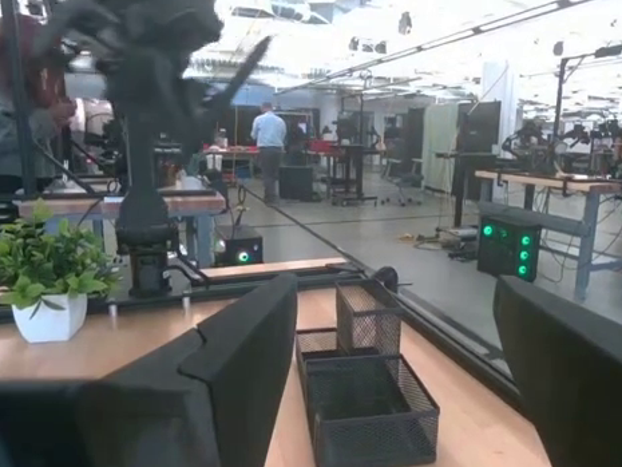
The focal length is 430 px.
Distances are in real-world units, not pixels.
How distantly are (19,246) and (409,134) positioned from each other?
4728 mm

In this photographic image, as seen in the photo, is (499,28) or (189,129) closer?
(189,129)

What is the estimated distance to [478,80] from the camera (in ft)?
15.04

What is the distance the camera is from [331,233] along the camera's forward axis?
15.768 ft

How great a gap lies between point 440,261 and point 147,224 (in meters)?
3.77

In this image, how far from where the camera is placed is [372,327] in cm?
45.1

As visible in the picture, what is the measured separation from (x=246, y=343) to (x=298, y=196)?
5159 mm

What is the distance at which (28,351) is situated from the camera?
0.59m

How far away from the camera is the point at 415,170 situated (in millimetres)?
4951

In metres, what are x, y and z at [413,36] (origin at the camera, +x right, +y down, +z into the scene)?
(1.129, -2.144, 4.615)

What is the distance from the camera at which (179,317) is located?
0.70 m

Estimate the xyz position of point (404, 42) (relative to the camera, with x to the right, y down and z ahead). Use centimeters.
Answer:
(103.3, -209.7, 465.3)

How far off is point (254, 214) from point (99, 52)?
14.666 feet

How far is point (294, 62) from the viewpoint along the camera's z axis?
4874 mm

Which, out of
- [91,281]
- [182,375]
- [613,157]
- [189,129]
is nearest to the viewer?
[182,375]

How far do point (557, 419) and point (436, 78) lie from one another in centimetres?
514.4

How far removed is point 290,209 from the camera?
5.14 metres

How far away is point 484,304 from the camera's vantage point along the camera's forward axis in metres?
3.08

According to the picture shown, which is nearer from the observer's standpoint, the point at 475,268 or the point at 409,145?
the point at 475,268

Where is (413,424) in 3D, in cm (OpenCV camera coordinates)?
(8.7, 16.1, 35.6)

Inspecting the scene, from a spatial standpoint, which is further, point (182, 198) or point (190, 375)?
point (182, 198)

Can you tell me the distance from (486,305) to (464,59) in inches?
113.86

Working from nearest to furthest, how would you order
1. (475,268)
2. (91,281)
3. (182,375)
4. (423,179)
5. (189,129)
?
(182,375) < (189,129) < (91,281) < (475,268) < (423,179)
